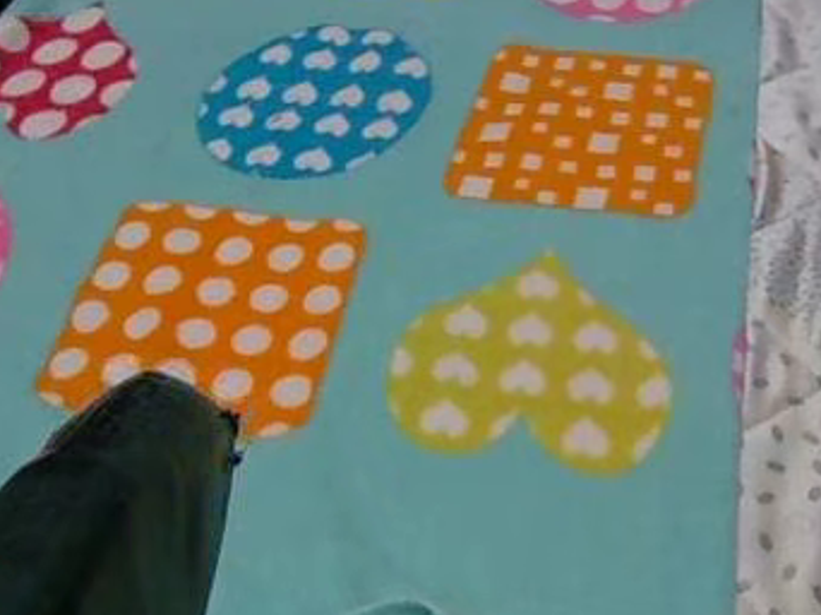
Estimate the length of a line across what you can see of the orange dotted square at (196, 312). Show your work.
Real span ≈ 13.4 cm
Edge pixels: (77, 295), (338, 334)
Span in the image = √((338 - 77)² + (334 - 295)²) = 264 px
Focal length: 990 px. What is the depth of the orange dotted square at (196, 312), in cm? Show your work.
Distance = focal length × real span / span in the image = 990 × 13.4 / 264 = 50.2 cm
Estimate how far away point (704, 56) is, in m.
0.588
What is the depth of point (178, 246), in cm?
50.3
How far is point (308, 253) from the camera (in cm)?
49.8
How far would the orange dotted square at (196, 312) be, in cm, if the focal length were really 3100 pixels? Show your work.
Distance = focal length × real span / span in the image = 3100 × 13.4 / 264 = 157.3 cm
